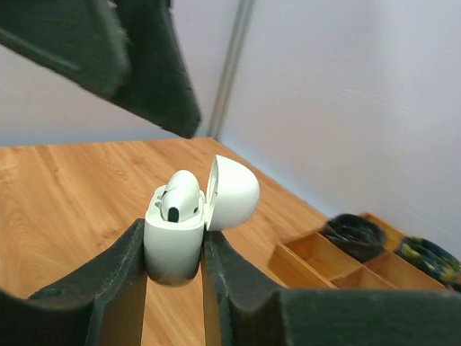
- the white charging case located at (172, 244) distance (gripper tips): 3.8 centimetres
